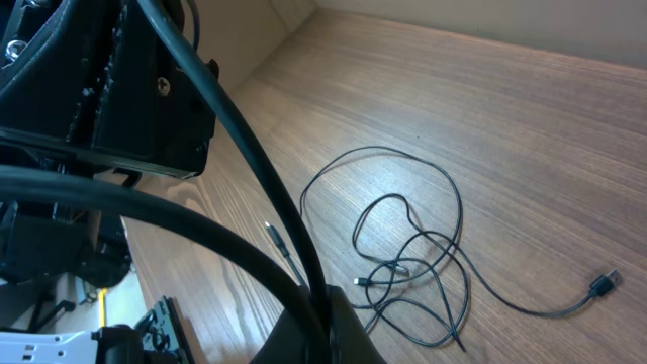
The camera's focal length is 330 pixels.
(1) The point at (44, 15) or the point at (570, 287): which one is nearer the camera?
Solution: the point at (44, 15)
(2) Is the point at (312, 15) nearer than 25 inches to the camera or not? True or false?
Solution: false
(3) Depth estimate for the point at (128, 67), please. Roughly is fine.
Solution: 4 inches
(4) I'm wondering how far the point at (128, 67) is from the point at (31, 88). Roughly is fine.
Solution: 1 inch
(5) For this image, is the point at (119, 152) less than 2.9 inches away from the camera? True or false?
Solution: false
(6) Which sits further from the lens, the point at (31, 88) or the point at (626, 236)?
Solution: the point at (626, 236)
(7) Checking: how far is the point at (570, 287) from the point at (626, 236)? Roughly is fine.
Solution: 3 inches
